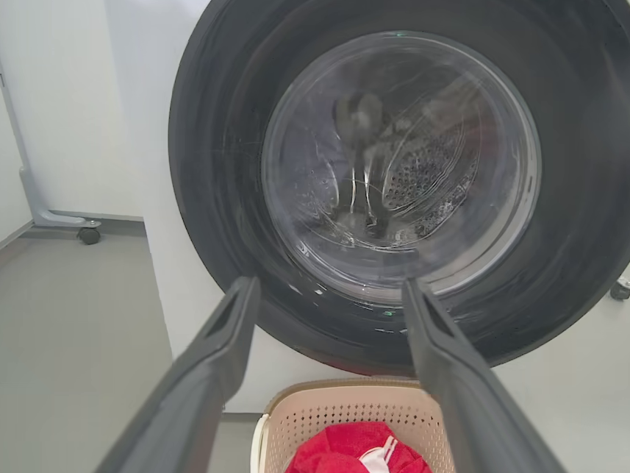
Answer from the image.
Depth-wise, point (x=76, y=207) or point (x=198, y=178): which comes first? In the comparison between point (x=76, y=207) and point (x=198, y=178), the closer to the camera is point (x=198, y=178).
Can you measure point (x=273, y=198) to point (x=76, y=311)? Measured in 3D, the distance from point (x=273, y=198) to point (x=76, y=311) is 26.0 inches.
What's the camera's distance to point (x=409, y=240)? Point (x=409, y=240) appears at a camera distance of 19.1 inches.
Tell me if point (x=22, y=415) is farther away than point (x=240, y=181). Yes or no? Yes
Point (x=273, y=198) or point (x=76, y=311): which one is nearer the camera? The nearer to the camera, of point (x=273, y=198) and point (x=76, y=311), is point (x=273, y=198).
